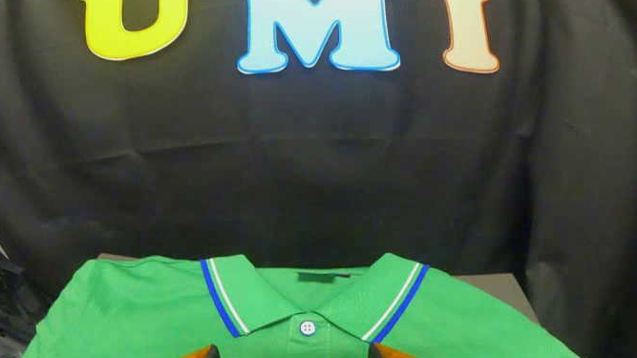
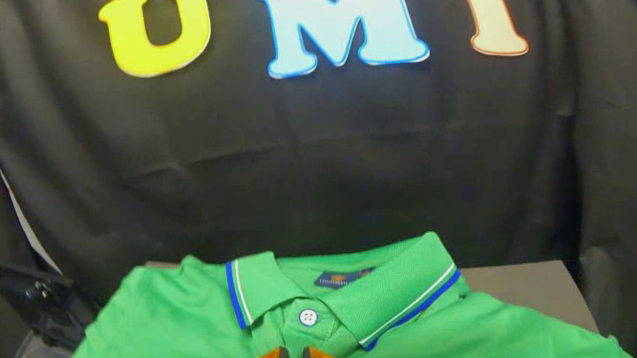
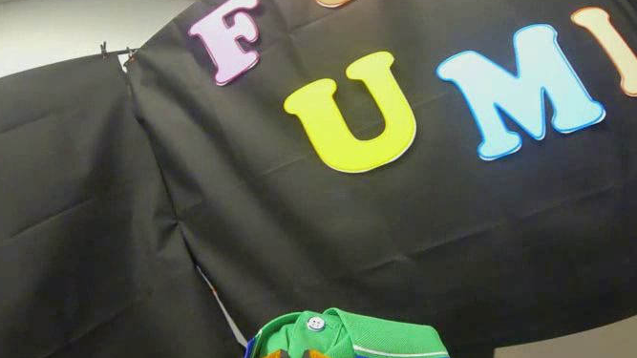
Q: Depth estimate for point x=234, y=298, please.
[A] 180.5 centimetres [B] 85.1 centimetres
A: B
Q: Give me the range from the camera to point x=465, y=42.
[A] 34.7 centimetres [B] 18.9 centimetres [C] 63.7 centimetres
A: C
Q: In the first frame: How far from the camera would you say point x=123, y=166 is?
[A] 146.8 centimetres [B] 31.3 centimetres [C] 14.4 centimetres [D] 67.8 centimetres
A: D
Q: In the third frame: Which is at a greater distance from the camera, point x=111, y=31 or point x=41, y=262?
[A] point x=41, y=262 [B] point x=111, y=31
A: B
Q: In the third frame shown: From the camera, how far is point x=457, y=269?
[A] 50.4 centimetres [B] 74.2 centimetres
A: B
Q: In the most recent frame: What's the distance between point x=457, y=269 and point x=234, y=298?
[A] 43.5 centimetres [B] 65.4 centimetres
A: B
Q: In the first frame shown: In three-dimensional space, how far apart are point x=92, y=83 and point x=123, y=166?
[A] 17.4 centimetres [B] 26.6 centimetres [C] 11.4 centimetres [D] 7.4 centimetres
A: B
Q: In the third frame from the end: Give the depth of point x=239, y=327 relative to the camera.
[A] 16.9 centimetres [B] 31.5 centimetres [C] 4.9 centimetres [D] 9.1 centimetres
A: A
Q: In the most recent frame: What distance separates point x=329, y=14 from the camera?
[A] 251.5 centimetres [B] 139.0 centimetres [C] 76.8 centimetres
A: C
